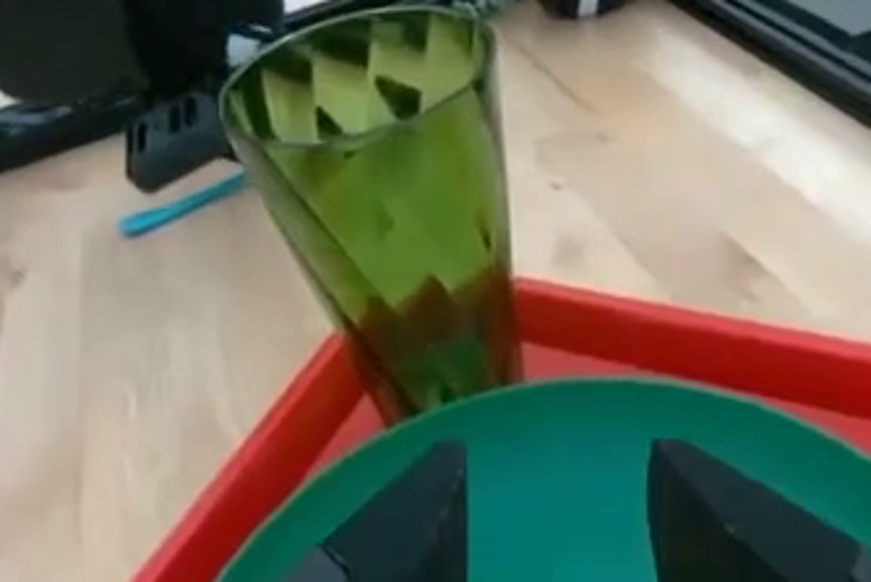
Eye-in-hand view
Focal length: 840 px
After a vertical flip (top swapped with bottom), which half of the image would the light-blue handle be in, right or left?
Left.

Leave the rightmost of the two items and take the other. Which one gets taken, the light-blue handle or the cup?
The light-blue handle.

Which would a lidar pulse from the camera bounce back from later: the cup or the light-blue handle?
The light-blue handle.

